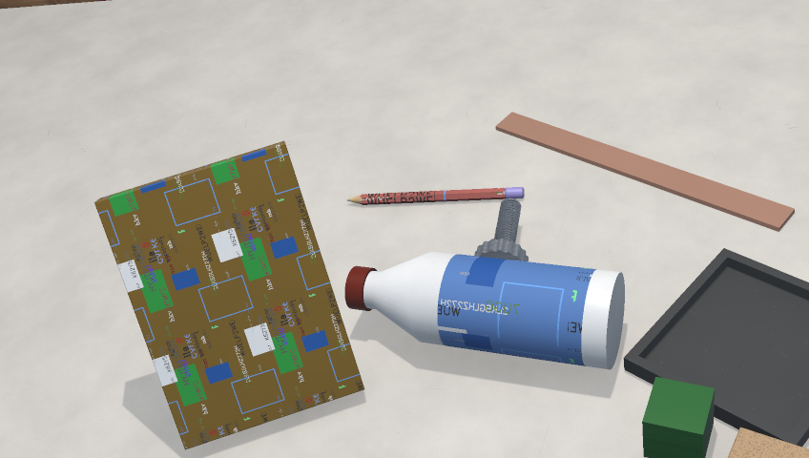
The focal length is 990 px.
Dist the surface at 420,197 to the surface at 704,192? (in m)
0.216m
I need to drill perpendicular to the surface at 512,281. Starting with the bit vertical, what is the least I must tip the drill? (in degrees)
11°
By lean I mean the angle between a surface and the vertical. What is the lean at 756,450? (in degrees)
90°
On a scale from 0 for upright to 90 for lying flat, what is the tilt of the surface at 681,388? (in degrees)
90°
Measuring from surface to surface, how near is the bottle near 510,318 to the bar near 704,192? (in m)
0.128m
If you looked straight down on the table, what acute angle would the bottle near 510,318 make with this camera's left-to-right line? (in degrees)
20°
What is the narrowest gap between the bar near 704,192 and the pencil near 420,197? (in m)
0.056m
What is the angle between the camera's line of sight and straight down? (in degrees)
50°
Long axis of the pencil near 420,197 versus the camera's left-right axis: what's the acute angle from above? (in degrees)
9°
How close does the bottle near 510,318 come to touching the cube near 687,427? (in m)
0.033m
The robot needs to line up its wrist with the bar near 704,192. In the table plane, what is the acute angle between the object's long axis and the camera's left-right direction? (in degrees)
42°
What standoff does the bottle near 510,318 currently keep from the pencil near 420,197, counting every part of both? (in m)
0.104m
